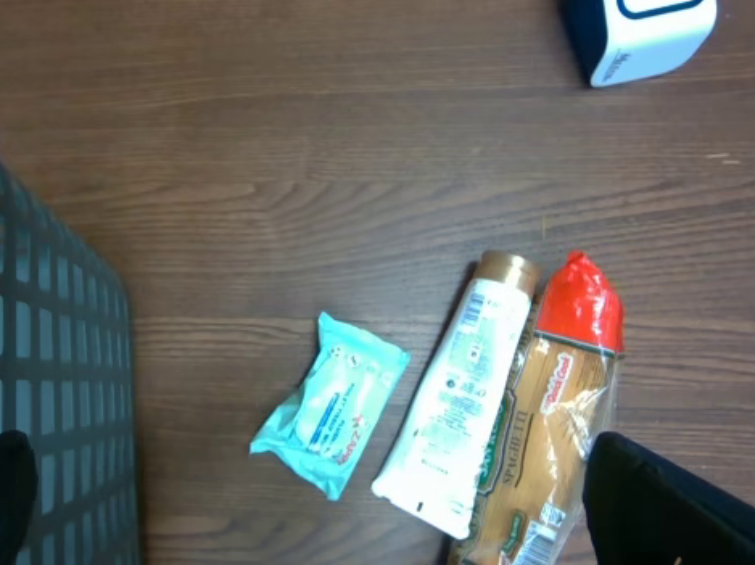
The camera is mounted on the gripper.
distance from fingertips to the orange-ended spaghetti pack (mm): 341
fingertips → the teal packet (mm): 315
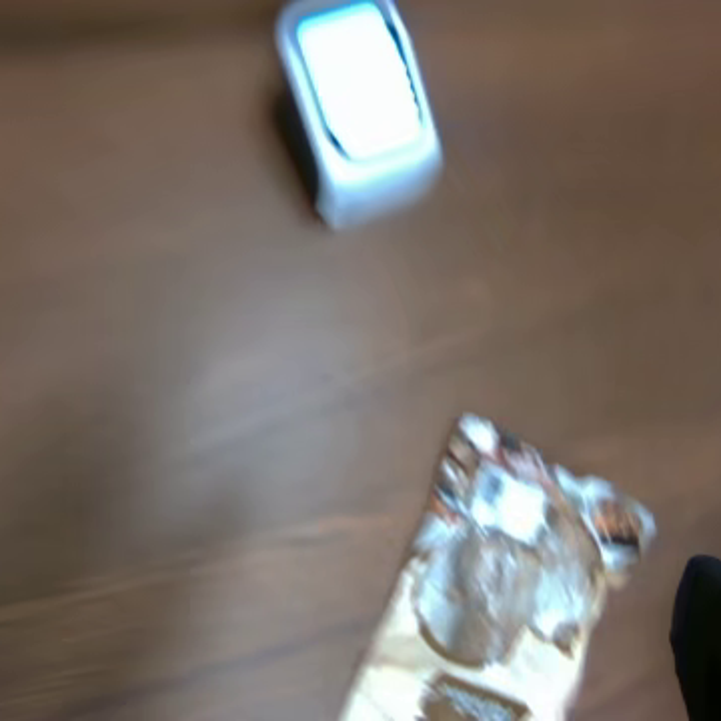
distance from fingertips to the white barcode scanner (mm): 410
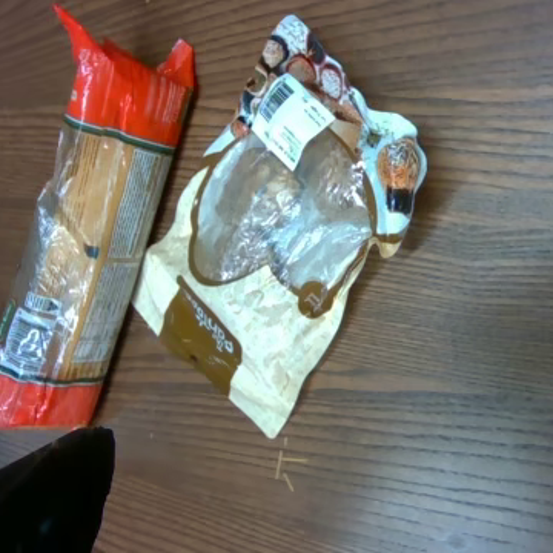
distance from fingertips to the orange-ended spaghetti pack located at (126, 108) (mm): 281
